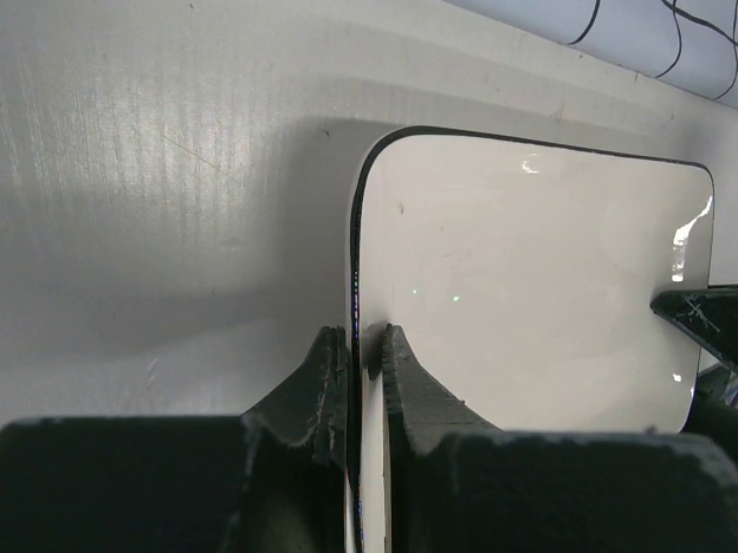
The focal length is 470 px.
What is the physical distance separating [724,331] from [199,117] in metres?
0.29

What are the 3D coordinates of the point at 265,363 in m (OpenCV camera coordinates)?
(-0.034, 0.029, 0.153)

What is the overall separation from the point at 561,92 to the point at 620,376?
17.0cm

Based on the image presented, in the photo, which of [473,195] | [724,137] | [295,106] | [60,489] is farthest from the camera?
[724,137]

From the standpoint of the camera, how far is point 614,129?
24.1cm

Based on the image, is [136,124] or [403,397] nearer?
[403,397]

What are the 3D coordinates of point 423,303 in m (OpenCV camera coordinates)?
(0.020, 0.009, 0.165)

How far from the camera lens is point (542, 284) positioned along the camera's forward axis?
21.4 cm

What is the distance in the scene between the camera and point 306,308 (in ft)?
0.52

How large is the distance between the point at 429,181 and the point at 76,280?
0.11 m

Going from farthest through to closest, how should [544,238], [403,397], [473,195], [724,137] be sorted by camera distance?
[724,137] > [544,238] > [473,195] > [403,397]

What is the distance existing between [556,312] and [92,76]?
0.21 meters

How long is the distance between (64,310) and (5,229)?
23 mm

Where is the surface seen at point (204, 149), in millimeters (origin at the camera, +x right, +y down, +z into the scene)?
(-45, -34, 125)

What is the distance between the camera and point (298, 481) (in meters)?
0.05

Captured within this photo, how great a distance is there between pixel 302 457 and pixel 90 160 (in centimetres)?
9.8

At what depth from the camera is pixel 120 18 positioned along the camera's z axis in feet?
0.35

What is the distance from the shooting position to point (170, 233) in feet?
0.41

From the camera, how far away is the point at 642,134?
259 millimetres

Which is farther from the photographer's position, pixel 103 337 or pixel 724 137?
pixel 724 137

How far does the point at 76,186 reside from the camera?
4.33 inches

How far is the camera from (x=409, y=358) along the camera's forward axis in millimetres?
111

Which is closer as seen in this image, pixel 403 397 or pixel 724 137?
pixel 403 397
